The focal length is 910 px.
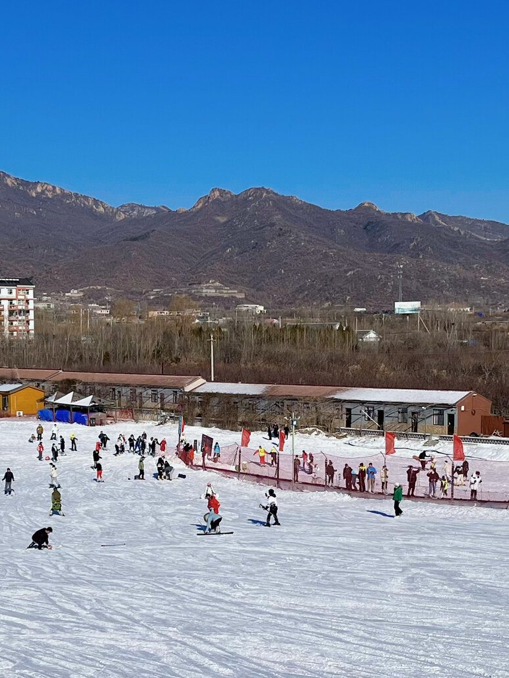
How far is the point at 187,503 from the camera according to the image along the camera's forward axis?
26.8 meters

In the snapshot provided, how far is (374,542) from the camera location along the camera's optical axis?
20577mm

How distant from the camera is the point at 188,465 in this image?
1402 inches

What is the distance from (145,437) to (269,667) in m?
28.4

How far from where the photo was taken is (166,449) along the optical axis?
1635 inches

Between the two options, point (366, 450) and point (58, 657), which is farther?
point (366, 450)

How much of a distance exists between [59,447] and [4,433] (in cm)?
1056

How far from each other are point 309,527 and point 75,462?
53.3 ft

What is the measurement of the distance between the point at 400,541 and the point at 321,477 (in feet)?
44.2

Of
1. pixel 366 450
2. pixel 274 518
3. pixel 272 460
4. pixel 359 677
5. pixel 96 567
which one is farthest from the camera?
pixel 366 450

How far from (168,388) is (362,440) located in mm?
15553

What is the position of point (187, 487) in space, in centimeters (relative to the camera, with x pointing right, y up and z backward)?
(-225, -496, -3014)

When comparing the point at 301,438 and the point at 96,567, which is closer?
the point at 96,567

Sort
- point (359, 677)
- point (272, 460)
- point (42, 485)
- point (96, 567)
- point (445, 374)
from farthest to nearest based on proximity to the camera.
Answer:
1. point (445, 374)
2. point (272, 460)
3. point (42, 485)
4. point (96, 567)
5. point (359, 677)

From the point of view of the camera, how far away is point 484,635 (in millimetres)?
13043

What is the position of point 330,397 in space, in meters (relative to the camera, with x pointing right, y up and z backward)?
(4.22, -3.32, -51.50)

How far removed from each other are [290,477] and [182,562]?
1436cm

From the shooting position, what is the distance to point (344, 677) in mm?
11130

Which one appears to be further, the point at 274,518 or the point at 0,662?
the point at 274,518

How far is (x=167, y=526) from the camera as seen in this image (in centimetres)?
2290

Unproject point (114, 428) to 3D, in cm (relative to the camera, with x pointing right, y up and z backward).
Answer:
(-785, -501, -5059)

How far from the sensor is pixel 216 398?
183 feet

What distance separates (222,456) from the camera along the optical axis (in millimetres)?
40324
